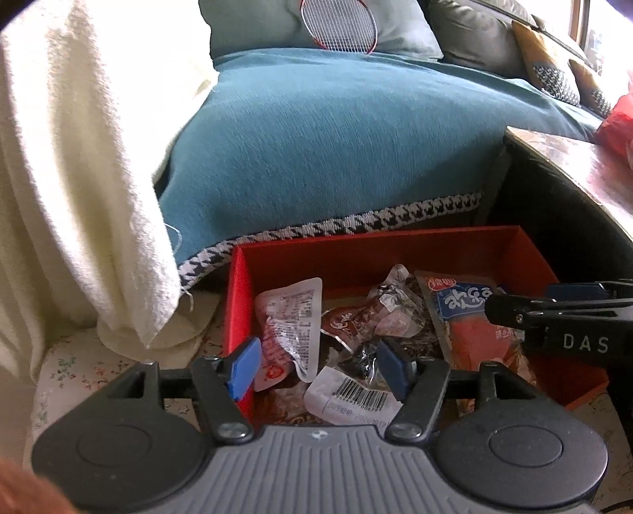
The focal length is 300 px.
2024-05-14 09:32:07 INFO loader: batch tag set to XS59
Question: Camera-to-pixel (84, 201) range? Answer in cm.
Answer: 15.0 cm

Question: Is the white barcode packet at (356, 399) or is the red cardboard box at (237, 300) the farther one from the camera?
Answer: The red cardboard box

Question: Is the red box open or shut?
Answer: Open at the top.

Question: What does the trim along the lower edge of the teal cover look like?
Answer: It has a black and white houndstooth-like pattern.

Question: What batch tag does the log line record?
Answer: XS59

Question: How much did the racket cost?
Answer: Can't tell from the photo.

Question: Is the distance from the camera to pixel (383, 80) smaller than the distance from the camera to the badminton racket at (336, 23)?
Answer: Yes

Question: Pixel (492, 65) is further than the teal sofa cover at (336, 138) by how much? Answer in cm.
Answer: 51.7 cm

